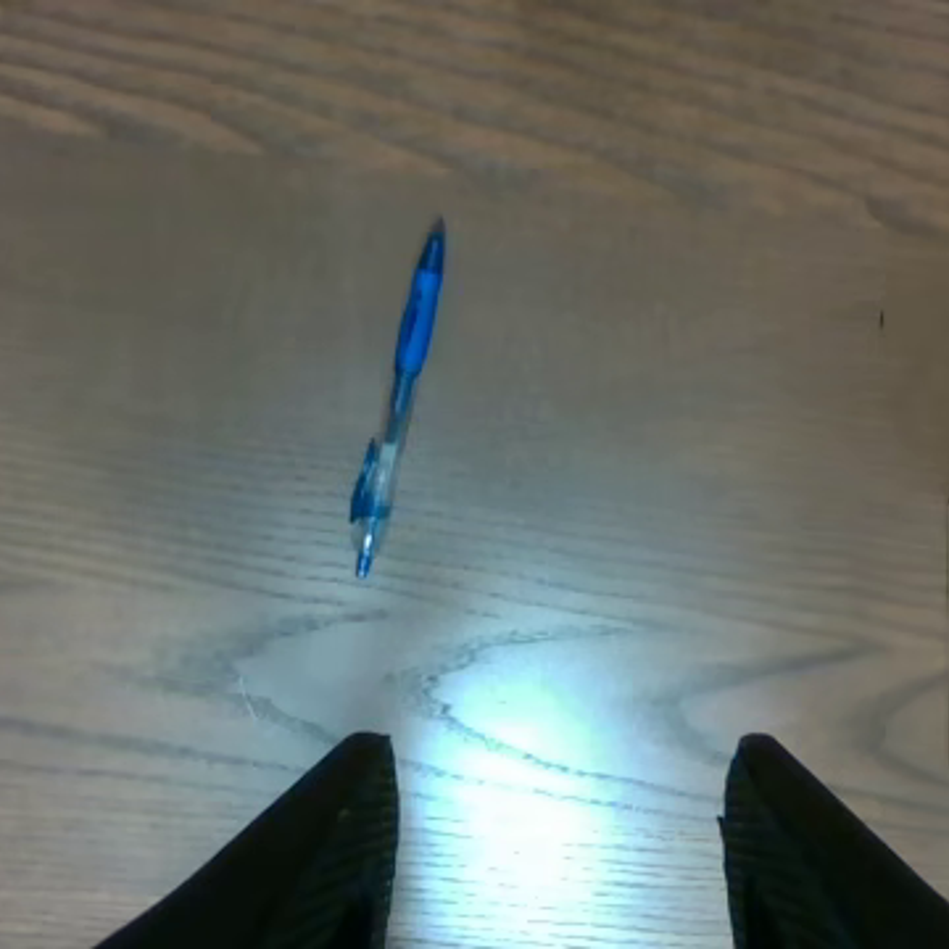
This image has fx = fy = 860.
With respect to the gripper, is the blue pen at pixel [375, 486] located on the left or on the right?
Left.
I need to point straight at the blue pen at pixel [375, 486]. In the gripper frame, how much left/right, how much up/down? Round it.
7 cm left, 9 cm down.
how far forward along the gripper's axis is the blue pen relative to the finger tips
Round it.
24 cm.
